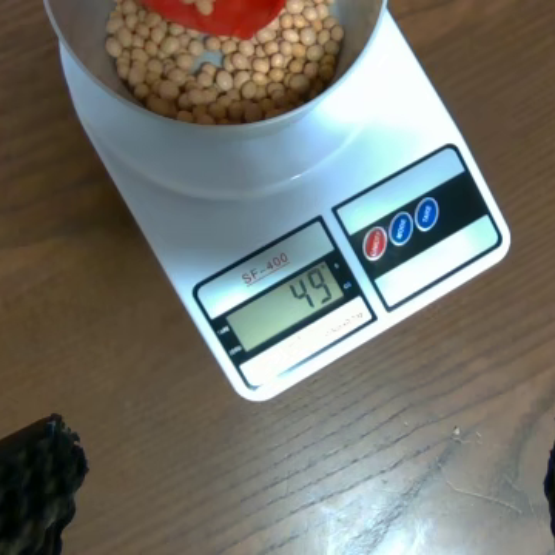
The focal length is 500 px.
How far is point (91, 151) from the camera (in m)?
0.244
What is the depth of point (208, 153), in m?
0.195
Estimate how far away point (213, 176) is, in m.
0.200
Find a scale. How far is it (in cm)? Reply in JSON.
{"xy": [316, 236], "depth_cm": 23.0}
